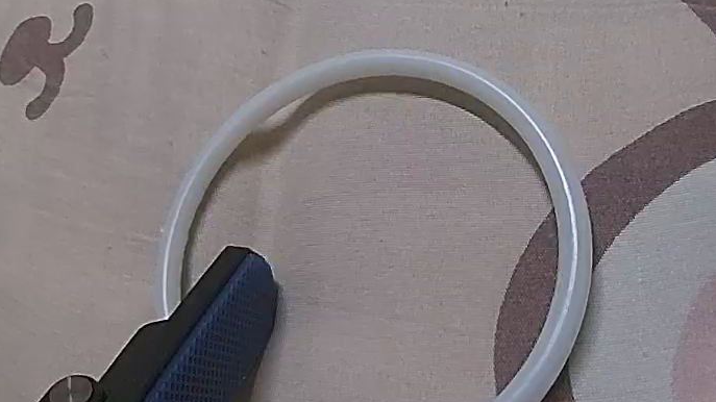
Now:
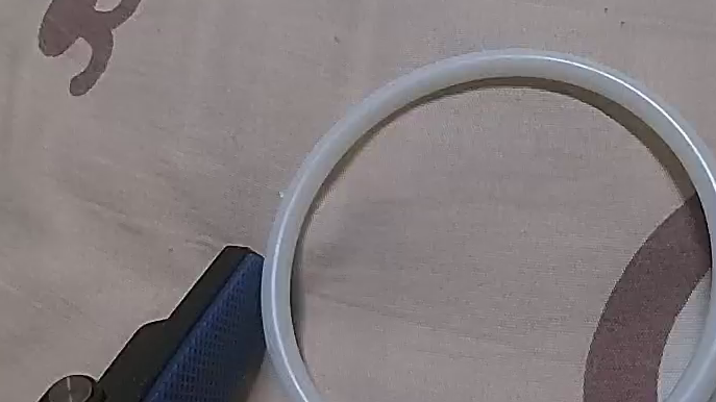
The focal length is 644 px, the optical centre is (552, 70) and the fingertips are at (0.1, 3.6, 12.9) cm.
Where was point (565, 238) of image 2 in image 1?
[469, 217]
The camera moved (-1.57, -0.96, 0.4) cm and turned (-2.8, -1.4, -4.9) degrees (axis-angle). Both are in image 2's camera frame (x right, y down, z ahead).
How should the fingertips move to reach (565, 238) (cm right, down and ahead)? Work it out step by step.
Match in image 1: (469, 217)
Lens distortion: small
Corrected for the turn = (469, 217) rotated by (2.8, 1.4, 4.9) degrees = (475, 177)
Disparity in x = 475 - 565 = -90 px
Pixels from centre = 475 - 552 = -77 px
Depth = (focal length * move right - pixels from centre * move ahead) / disparity = (644 * (-1.57) - (-77) * 0.4) / (-90) = (-1011.08 - (-30.8)) / (-90) = -980.28 / (-90) = 10.9 cm
Right of the camera = (x - centre x) * depth / focal length = (565 - 552) * 10.9 / 644 = 0.2 cm
Down from the camera = (y - centre y) * depth / focal length = (238 - 70) * 10.9 / 644 = 2.8 cm
From the fingertips = (right, down, depth) - fingertips = (0.2, 2.8, 10.9) - (0.1, 3.6, 12.9) = (0.1, -0.8, -2.0) cm
If I closed now, would that point be between the fingertips? maybe
